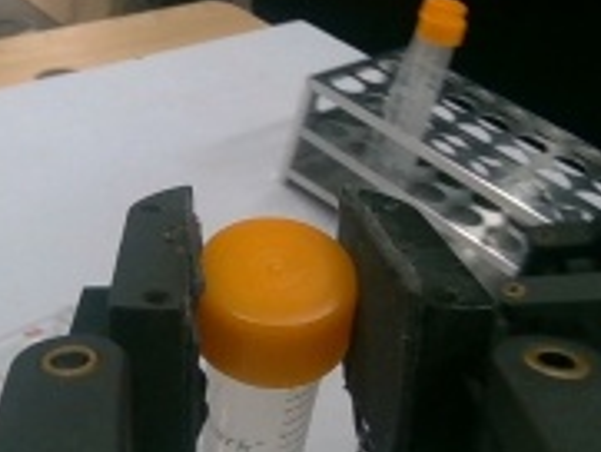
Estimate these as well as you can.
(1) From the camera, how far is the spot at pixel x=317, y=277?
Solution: 9.7 centimeters.
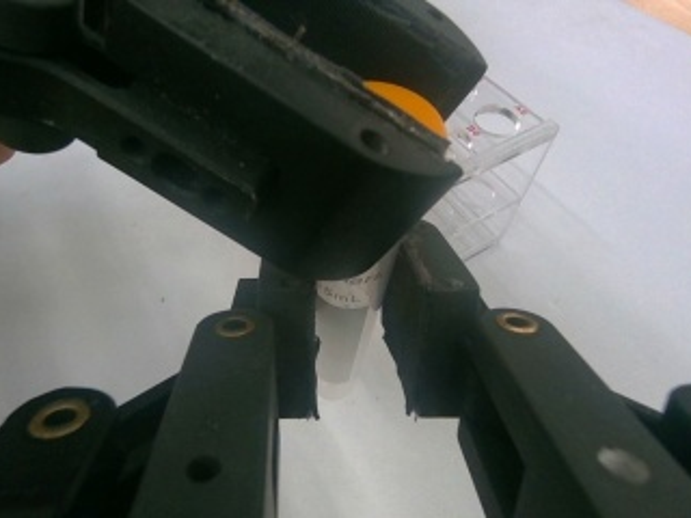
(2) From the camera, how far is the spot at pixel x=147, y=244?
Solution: 22.6 centimeters.
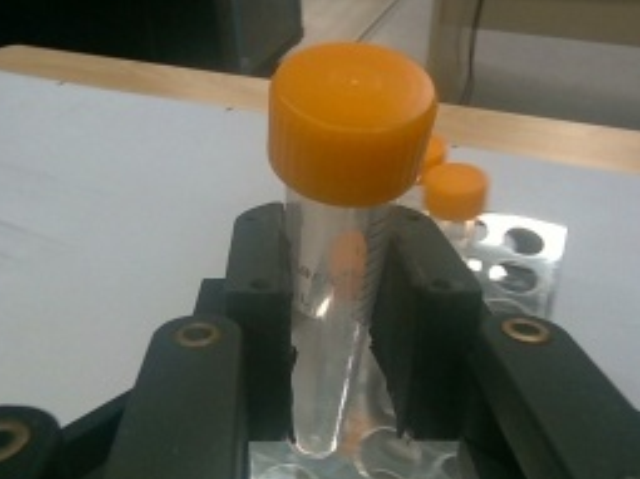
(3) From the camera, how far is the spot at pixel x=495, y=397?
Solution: 6.8 centimeters.
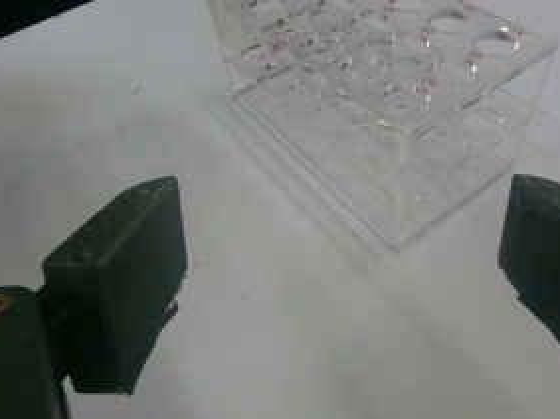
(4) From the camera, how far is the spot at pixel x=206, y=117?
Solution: 27.1 centimeters.
